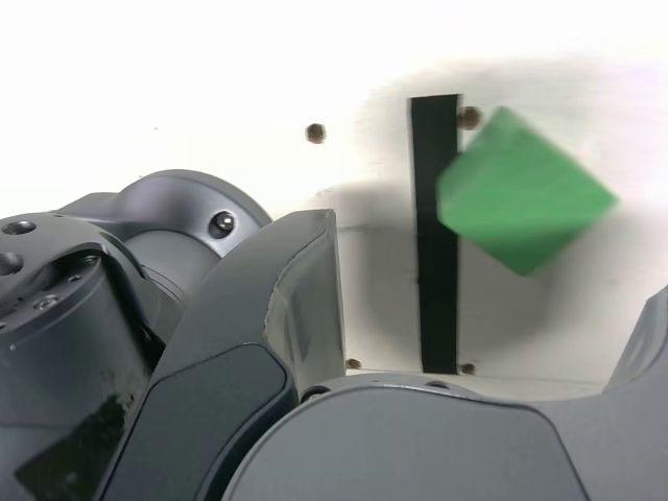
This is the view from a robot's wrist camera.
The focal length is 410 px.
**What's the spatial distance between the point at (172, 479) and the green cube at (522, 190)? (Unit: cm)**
12.4 cm.

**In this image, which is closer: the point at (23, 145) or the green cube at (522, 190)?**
The green cube at (522, 190).

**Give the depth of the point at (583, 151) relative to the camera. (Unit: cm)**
15.9 cm.

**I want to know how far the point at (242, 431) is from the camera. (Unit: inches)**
2.4 in.

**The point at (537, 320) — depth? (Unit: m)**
0.201 m.

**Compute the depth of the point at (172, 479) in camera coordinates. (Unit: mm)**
56 mm.

